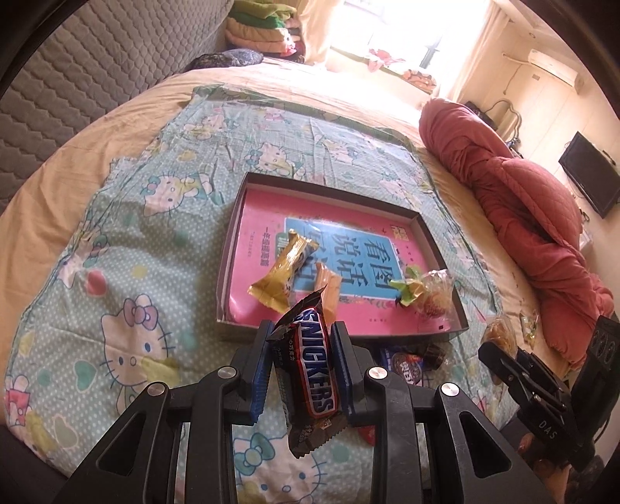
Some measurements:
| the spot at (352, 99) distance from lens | 87 cm. |
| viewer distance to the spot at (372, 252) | 33 cm. |
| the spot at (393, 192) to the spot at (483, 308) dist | 30 cm. |
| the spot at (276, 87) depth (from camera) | 68 cm. |
